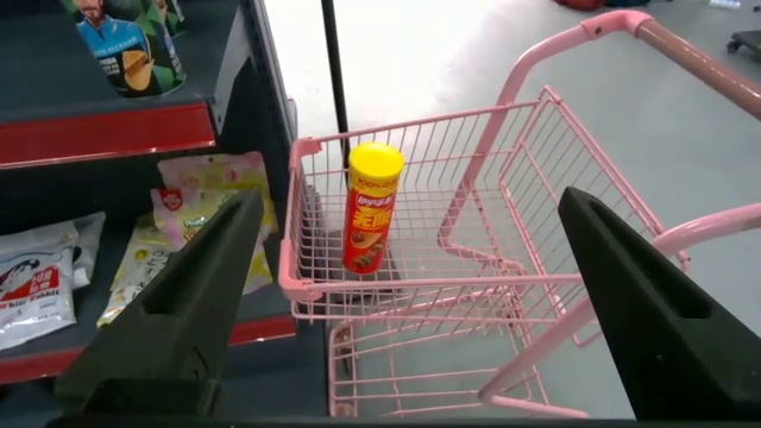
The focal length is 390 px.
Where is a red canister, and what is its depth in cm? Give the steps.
Location: (371, 208)
Opposite edges: (348, 206), (394, 209)
Apparent size = sqrt((394 - 348)^2 + (209 - 206)^2) = 46 px
Real size: about 6.3 cm
Distance = focal length * real size / apparent size = 390 * 6.3 / 46 = 53.4 cm
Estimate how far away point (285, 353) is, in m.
1.04
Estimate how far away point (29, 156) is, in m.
0.36
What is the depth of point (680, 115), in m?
2.08
